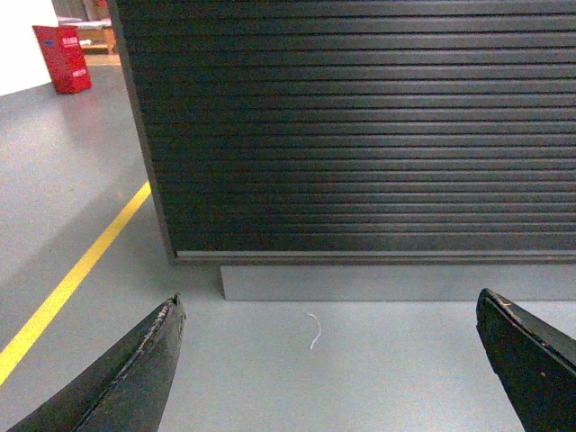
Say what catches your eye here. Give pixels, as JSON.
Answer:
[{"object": "red bin", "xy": [64, 58]}]

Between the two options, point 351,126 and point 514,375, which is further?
point 351,126

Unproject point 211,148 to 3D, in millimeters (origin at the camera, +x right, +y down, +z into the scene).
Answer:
(-157, -135, 660)

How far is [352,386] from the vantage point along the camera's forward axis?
700 mm

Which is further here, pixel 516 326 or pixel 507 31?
pixel 507 31

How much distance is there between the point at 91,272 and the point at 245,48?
2.578 feet

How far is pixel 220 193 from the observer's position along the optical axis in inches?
27.69

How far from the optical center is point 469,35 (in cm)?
55.9

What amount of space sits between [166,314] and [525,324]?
3.34 inches

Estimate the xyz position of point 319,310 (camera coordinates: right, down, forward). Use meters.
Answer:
(0.055, 0.213, 0.876)

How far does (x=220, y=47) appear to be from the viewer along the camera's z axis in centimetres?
57.4

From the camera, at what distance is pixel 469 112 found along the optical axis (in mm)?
617

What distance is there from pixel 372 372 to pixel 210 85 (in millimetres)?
624

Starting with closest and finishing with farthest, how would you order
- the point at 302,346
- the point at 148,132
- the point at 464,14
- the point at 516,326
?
the point at 516,326
the point at 464,14
the point at 148,132
the point at 302,346

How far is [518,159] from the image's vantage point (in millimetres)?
656

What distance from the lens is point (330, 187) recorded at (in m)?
0.691

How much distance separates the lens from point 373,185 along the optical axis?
2.257ft

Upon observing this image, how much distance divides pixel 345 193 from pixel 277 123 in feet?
0.602
